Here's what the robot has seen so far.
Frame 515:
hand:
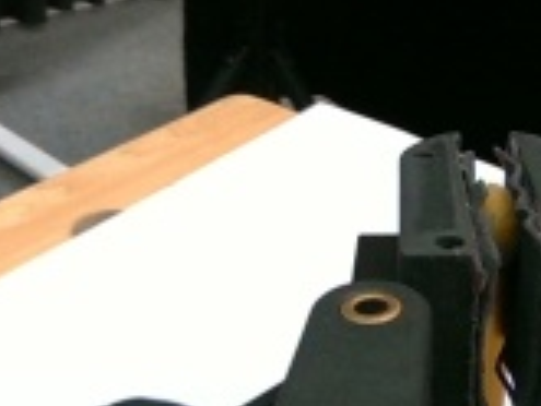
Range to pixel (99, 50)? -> 2.31m
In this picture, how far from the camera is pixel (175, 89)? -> 2.11m
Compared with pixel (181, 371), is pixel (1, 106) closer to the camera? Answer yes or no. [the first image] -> no
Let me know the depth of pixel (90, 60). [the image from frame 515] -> 2.25m
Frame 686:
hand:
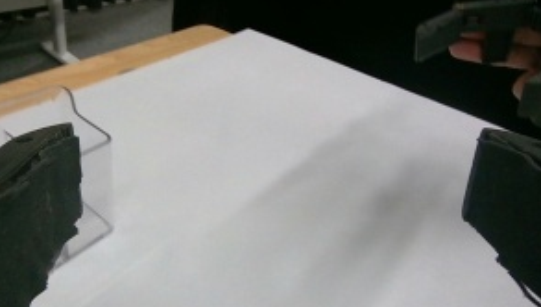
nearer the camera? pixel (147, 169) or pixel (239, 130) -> pixel (147, 169)
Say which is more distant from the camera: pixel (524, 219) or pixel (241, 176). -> pixel (241, 176)
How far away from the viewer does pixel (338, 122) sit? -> 0.50m
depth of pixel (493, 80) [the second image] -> 1.09m
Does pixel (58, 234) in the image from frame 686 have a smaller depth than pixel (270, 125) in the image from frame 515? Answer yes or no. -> yes
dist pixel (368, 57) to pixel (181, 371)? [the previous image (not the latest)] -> 1.16m
